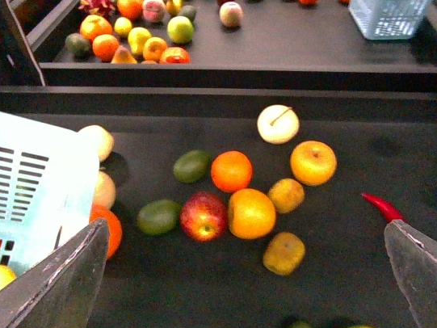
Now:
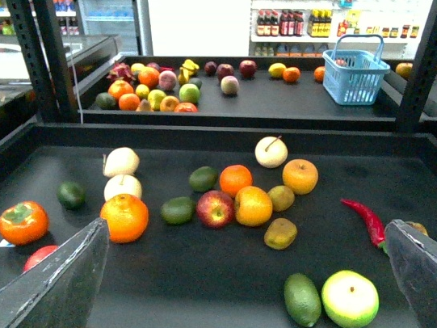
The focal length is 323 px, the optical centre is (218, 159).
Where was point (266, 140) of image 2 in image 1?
[273, 110]
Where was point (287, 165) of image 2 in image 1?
[297, 149]
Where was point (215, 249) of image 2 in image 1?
[202, 272]
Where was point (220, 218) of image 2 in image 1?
[210, 233]
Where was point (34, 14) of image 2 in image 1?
out of view
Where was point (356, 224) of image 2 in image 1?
[380, 233]
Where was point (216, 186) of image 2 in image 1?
[207, 174]
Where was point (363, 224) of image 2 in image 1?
hidden
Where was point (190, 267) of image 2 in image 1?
[171, 300]
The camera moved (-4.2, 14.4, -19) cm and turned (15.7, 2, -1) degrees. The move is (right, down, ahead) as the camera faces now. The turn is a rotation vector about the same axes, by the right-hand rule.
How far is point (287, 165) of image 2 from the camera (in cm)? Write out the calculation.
Same point in image 1: (297, 149)
Lens distortion: small
Without the rotation = (297, 149) rotated by (-15.7, -2, 1) degrees = (287, 240)
Shift in y = 240 - 165 = 75 px
Pixels from centre = 240 - 159 = 81 px
Depth = (focal length * move down - pixels from centre * move ahead) / shift = (323 * 14.4 - 81 * (-19)) / 75 = (4651.2 - (-1539)) / 75 = 6190.2 / 75 = 82.5 cm
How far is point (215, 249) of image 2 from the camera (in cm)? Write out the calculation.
Same point in image 1: (202, 272)
Lens distortion: small
Without the rotation = (202, 272) rotated by (-15.7, -2, 1) degrees = (184, 385)
Shift in y = 385 - 249 = 136 px
Pixels from centre = 385 - 159 = 226 px
Depth = (focal length * move down - pixels from centre * move ahead) / shift = (323 * 14.4 - 226 * (-19)) / 136 = (4651.2 - (-4294)) / 136 = 8945.2 / 136 = 65.8 cm
